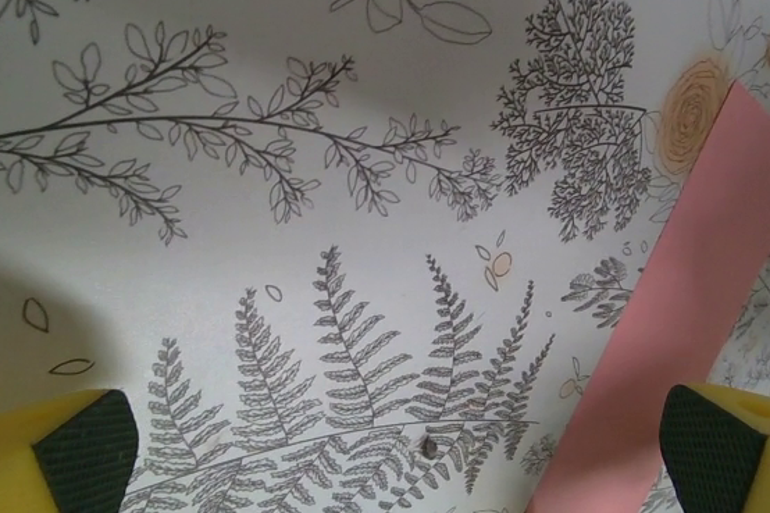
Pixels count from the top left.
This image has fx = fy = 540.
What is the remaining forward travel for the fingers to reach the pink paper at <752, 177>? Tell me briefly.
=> Something like 0.140 m.
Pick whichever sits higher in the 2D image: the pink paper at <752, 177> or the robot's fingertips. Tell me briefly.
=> In the 2D image, the pink paper at <752, 177> appears higher than the robot's fingertips.
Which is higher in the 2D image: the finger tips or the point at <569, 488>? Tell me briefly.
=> In the 2D image, the finger tips appear higher than the point at <569, 488>.
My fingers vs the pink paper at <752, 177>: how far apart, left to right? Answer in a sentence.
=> I'd say 0.151 m to the right.
